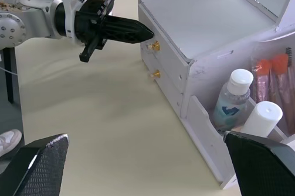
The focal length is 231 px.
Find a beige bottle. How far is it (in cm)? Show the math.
Position in the image: (261, 119)
Edges: (251, 113), (274, 127)
Size in the image = sqrt((274 - 251)^2 + (127 - 113)^2) = 27 px
True size ≈ 2.7 cm
Distance from the camera = focal length * true size / size in the image = 231 * 2.7 / 27 = 23.1 cm
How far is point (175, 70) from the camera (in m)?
0.311
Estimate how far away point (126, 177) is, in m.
0.320
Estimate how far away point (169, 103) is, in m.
0.379
